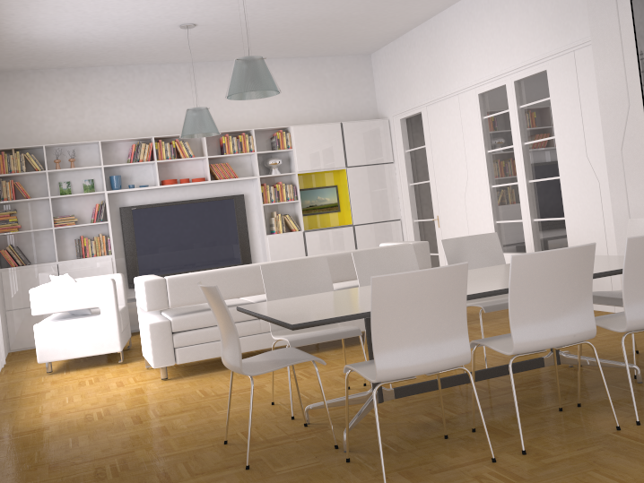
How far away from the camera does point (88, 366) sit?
8008mm

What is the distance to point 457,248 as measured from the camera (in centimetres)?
583

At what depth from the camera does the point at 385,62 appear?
1131 centimetres

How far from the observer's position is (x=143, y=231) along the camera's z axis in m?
10.5

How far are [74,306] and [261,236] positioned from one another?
369 cm

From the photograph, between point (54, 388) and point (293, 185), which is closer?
point (54, 388)

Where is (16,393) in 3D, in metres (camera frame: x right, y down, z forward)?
(-2.61, 1.30, 6.98)

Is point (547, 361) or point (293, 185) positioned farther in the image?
point (293, 185)

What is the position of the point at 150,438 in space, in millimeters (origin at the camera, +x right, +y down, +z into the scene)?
(-1029, 1182, 4884)

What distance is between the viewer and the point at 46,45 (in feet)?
29.8

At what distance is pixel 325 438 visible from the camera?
4.39 metres

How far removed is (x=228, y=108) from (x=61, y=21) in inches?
128

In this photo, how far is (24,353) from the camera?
9.58 m

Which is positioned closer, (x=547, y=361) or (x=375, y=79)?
(x=547, y=361)

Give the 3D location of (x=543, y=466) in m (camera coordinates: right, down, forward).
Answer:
(0.98, 0.99, 3.52)

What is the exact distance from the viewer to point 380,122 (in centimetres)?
1138

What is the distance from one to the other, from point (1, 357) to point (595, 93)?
260 inches

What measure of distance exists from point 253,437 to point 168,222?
6415 mm

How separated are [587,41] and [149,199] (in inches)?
238

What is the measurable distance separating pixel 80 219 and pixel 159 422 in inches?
224

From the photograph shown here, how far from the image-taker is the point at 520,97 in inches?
326

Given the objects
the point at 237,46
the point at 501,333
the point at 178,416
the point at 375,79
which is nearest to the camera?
the point at 178,416

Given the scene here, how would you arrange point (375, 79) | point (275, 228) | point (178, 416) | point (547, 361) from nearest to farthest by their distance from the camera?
point (547, 361), point (178, 416), point (275, 228), point (375, 79)
